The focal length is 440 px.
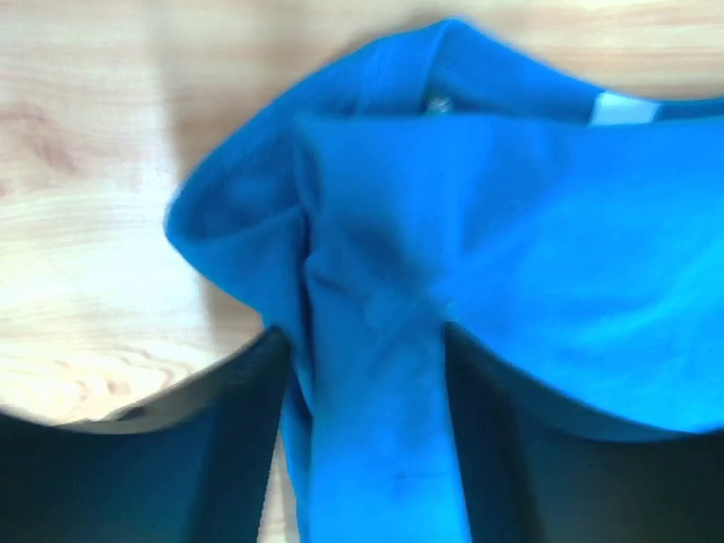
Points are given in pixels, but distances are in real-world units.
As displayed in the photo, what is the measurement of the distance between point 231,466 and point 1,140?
111 mm

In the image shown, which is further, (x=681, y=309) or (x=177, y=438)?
(x=681, y=309)

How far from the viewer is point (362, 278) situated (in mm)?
134

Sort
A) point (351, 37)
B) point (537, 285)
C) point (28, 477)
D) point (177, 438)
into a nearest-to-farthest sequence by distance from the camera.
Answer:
point (28, 477) < point (177, 438) < point (351, 37) < point (537, 285)

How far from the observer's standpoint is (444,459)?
162 mm

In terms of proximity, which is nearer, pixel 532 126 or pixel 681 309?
pixel 532 126

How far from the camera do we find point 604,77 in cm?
14.9

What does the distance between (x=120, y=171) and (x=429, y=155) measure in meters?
0.09

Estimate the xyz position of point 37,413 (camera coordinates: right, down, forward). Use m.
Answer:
(-0.118, 0.049, 0.156)

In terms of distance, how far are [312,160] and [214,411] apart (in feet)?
0.25

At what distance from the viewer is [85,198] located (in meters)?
0.13

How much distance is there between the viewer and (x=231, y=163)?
0.13m

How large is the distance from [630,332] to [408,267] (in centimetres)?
9.3

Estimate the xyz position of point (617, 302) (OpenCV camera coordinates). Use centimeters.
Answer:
(8.8, 1.0, 15.6)

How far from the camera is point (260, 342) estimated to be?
0.12 m

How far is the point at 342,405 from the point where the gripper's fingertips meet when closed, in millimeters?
26

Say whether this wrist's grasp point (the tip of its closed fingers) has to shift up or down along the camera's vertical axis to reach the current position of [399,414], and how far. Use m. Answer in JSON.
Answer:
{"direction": "down", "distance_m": 0.028}

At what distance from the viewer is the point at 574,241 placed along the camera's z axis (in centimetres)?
14.5

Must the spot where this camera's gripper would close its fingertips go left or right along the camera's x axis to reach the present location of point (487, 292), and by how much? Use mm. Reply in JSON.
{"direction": "right", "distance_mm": 40}

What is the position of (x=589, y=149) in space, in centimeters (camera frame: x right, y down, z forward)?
(6.7, -3.8, 13.4)

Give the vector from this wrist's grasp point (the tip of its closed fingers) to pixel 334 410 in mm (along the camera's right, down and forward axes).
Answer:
(-11, 26, 3)

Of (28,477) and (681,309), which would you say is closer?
(28,477)

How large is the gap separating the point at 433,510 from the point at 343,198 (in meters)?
0.13

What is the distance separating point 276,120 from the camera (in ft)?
0.42

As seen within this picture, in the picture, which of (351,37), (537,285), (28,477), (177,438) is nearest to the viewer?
(28,477)

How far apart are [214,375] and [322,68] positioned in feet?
0.30

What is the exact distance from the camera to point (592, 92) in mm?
143
